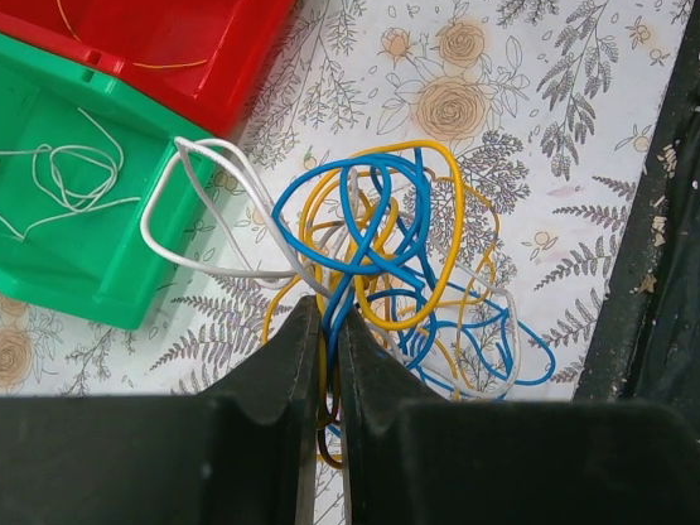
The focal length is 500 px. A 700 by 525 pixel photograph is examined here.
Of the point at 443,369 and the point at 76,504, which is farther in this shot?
the point at 443,369

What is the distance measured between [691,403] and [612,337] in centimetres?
4.6

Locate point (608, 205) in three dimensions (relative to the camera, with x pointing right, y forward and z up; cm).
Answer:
(13.8, 26.7, 3.1)

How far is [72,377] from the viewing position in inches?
12.23

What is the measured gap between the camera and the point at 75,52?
0.246 m

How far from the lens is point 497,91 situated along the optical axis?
285 mm

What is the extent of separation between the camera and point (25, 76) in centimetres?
31.1

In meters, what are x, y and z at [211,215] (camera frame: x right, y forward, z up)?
(-0.087, 0.308, 0.030)

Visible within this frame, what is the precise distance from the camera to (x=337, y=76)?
12.00 inches

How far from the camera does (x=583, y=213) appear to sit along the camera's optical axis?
26.8cm

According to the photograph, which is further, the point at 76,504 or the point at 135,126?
the point at 135,126

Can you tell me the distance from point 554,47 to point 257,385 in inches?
11.03

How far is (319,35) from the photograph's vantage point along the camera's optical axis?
31.1cm

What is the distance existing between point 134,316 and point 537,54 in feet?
0.899

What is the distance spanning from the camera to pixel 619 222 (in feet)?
0.869

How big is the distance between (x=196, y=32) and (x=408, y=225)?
196mm

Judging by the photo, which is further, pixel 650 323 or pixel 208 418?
pixel 650 323

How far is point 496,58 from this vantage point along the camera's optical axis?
0.945ft

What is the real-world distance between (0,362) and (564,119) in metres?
0.386

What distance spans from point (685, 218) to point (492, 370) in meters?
0.130

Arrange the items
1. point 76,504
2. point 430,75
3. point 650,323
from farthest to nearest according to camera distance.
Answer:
point 430,75 > point 650,323 > point 76,504

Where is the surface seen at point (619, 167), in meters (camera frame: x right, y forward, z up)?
(0.145, 0.268, 0.051)

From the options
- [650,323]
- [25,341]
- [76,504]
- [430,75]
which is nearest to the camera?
[76,504]
